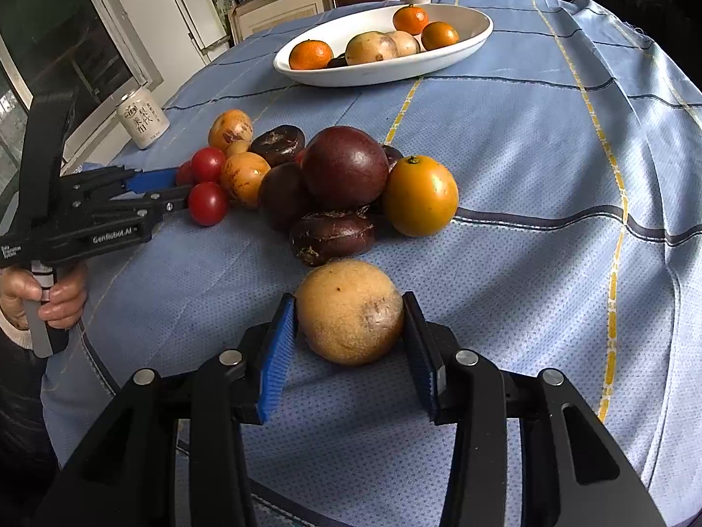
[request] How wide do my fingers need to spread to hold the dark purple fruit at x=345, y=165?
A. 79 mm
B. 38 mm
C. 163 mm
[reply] B
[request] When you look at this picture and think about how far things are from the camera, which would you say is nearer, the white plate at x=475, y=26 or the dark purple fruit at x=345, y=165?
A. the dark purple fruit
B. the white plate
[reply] A
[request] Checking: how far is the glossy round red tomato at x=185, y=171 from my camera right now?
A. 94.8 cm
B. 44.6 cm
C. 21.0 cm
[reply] C
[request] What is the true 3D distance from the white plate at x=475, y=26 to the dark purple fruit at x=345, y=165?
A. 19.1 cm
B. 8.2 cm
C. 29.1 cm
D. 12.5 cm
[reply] C
